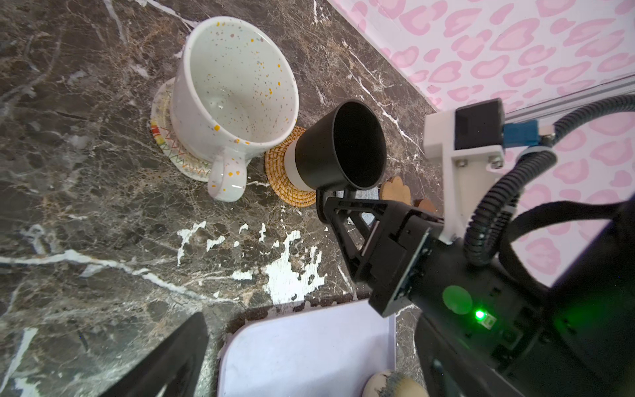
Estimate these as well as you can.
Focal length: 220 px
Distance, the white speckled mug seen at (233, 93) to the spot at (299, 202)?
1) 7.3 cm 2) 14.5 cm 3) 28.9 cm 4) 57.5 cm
2) 14.5 cm
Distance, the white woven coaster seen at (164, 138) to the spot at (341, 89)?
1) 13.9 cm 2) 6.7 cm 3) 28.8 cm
3) 28.8 cm
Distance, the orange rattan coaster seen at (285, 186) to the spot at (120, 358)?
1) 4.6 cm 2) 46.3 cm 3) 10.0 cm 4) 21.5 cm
4) 21.5 cm
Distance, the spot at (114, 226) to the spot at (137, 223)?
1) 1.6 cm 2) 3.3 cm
1) 1.6 cm
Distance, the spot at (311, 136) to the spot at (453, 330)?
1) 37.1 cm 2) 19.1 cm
2) 19.1 cm
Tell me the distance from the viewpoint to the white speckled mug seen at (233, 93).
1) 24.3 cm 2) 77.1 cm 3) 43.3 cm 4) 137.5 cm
1) 24.3 cm
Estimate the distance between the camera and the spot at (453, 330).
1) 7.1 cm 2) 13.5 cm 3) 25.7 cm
2) 13.5 cm
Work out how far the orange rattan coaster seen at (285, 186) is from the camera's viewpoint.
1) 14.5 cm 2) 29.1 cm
2) 29.1 cm
